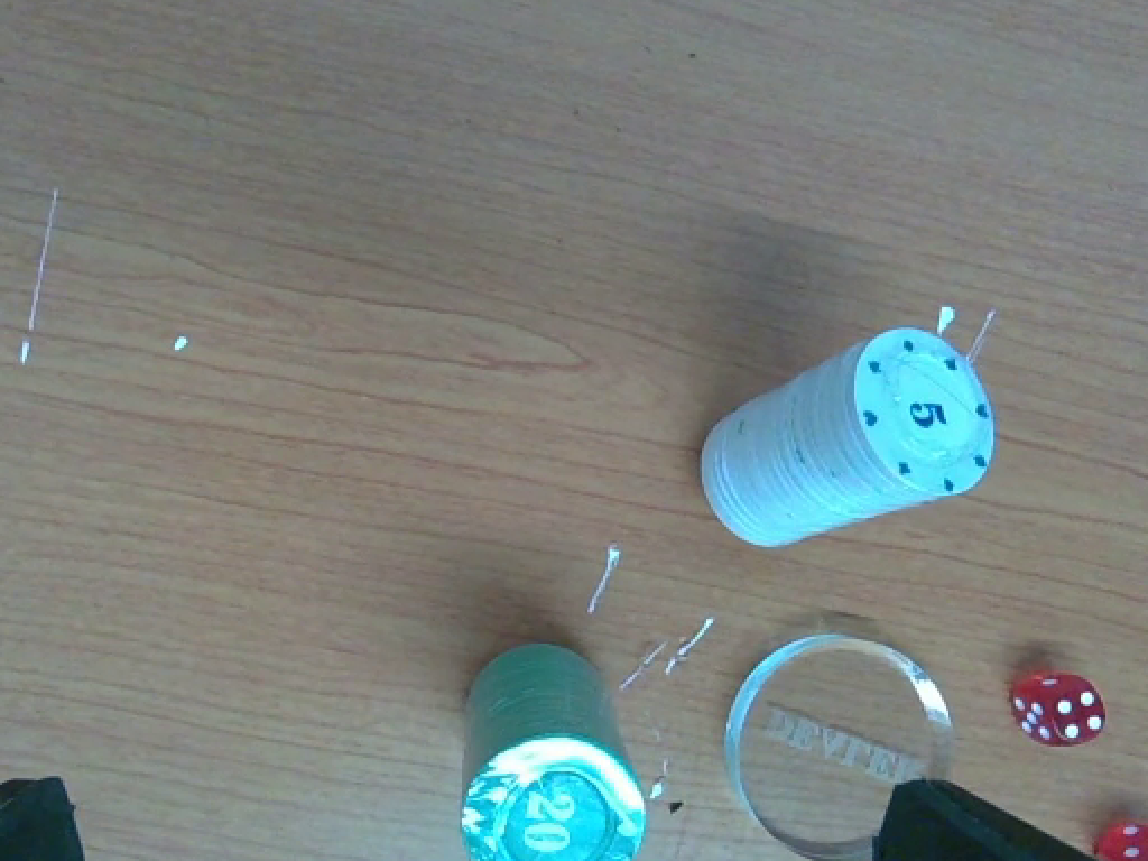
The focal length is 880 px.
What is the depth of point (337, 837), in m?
0.230
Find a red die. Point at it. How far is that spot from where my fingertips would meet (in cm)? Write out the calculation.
Where the fingertips would meet: pixel (478, 834), depth ~ 9.5 cm
Red die: pixel (1059, 709), depth ~ 23.2 cm
Forward = object depth - fingertip depth = 23.2 - 9.5 = 13.7 cm
Right of the fingertips ~ 15.6 cm
Down from the fingertips ~ 1.7 cm
Straight-line distance = sqrt(forward**2 + right**2 + down**2) = sqrt(13.7**2 + 15.6**2 + 1.7**2) = 20.8 cm
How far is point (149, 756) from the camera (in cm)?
22.6
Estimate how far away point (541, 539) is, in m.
0.236
